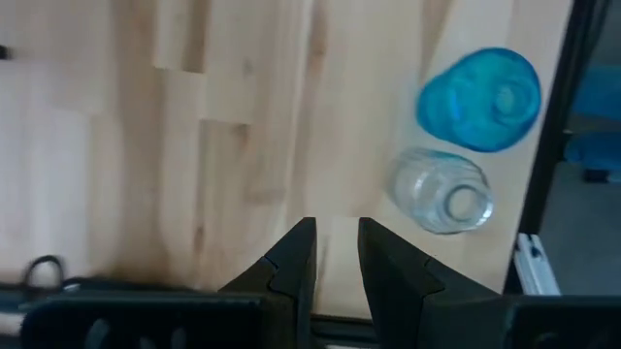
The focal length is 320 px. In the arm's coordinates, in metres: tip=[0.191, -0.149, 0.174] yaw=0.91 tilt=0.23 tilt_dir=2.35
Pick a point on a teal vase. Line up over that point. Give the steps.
Teal vase: at (480, 99)
Spot straight below the gripper: (318, 173)
Gap right in the picture ≈ 0.103 m
Gap up in the picture ≈ 0.058 m
Picture right, in the arm's axes = (cos(yaw), sin(yaw)) = (cos(0.91), sin(0.91)) = (0.614, 0.790)
Picture up, in the arm's axes = (-sin(yaw), cos(yaw)) = (-0.790, 0.614)
Move = gap right * picture right + gap up * picture up = 0.103 * (0.614, 0.790) + 0.058 * (-0.790, 0.614) = (0.017, 0.117) m
New position = tip + move = (0.191, -0.149) + (0.017, 0.117) = (0.208, -0.032) m
Distance to move = sqrt(0.017^2 + 0.117^2) = 0.118 m
Lined up already (within 0.02 m)? 0.118 >= 0.02, so no
